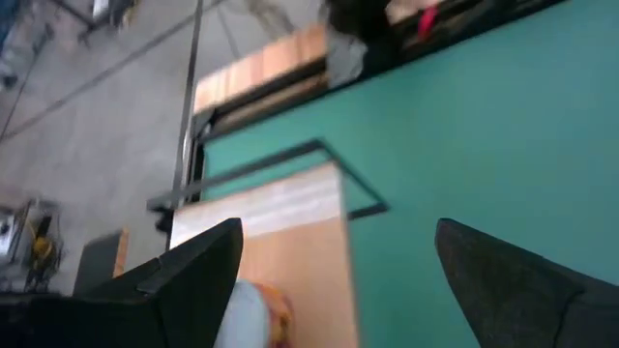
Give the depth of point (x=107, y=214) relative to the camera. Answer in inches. 87 inches or so.
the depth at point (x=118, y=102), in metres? 2.74 metres.
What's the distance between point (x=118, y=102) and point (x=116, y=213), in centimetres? Looks like 113 centimetres.
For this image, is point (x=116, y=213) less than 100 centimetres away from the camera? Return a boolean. False
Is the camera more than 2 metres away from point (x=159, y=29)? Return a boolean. True
